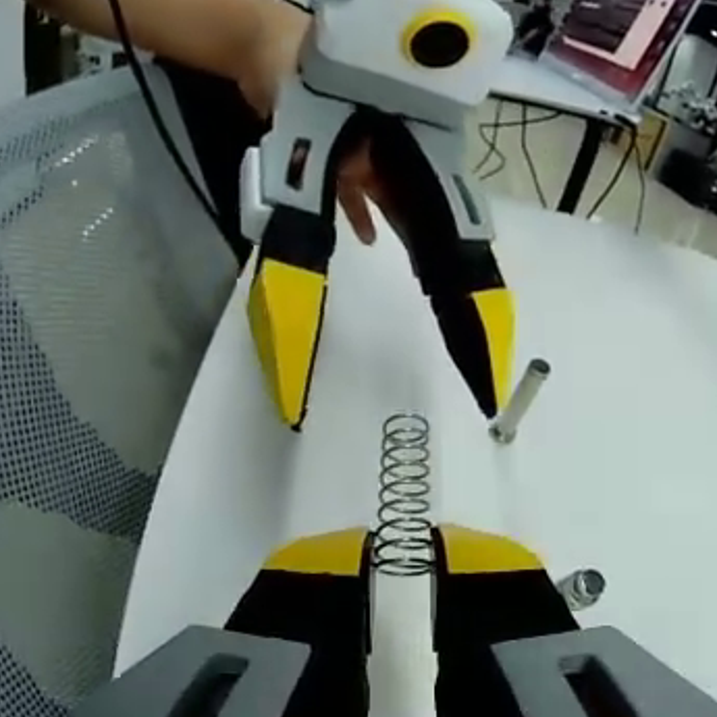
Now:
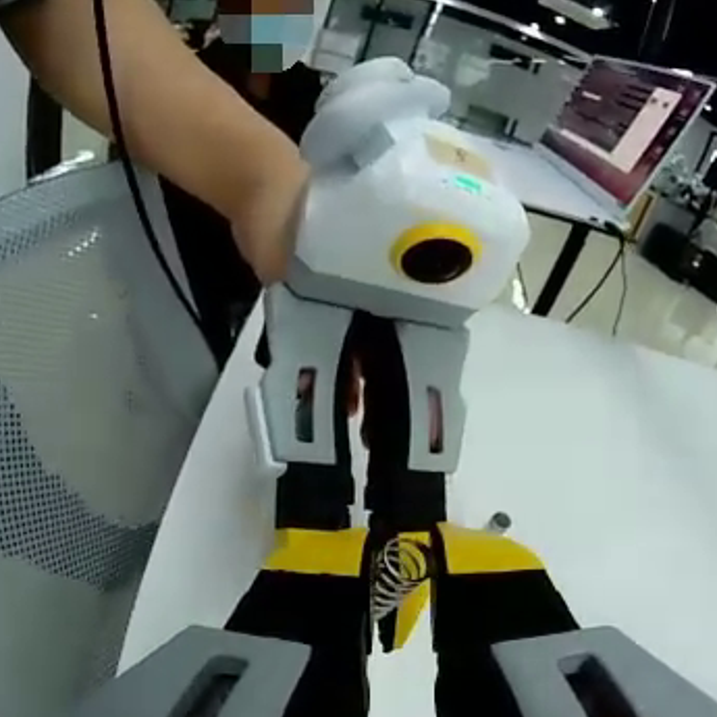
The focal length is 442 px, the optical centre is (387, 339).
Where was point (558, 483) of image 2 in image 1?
[594, 360]
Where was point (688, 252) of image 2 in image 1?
[707, 177]
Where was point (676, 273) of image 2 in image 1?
[695, 198]
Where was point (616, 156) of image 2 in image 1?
[619, 56]
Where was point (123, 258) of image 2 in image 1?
[134, 156]
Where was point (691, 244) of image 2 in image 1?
[708, 169]
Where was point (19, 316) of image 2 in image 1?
[31, 207]
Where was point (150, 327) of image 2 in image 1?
[164, 222]
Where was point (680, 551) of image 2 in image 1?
out of view
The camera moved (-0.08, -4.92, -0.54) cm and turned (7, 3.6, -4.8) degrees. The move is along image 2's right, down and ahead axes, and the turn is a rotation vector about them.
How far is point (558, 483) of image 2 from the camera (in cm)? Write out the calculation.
In image 1: (594, 360)
Lens distortion: too large to triangulate
Depth ≈ 32.6 cm
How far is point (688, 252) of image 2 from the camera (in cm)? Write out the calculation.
In image 1: (707, 177)
Lens distortion: too large to triangulate
Depth ≈ 399.7 cm
